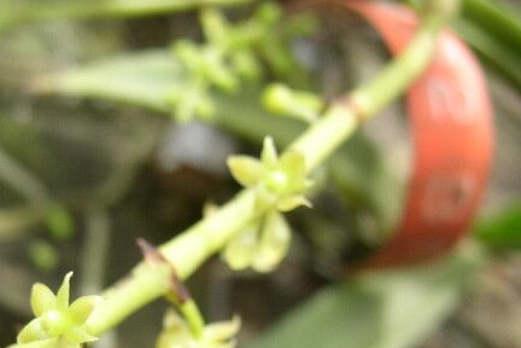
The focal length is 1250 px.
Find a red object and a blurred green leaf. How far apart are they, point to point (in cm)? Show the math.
Red object: pixel (433, 133), depth ≈ 18.2 cm
Blurred green leaf: pixel (230, 115), depth ≈ 19.3 cm
Difference across the image ≈ 2.9 cm
Depth difference = 19.3 − 18.2 = 1.1 cm
Total distance = √(difference across the image² + depth difference²) = √(2.9² + 1.1²) = 3.1 cm
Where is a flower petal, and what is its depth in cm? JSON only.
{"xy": [271, 243], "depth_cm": 14.3}
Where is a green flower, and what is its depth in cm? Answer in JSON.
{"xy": [62, 328], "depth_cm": 12.3}
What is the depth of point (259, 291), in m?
0.21
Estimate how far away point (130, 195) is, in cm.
21.5
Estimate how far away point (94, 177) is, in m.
0.21
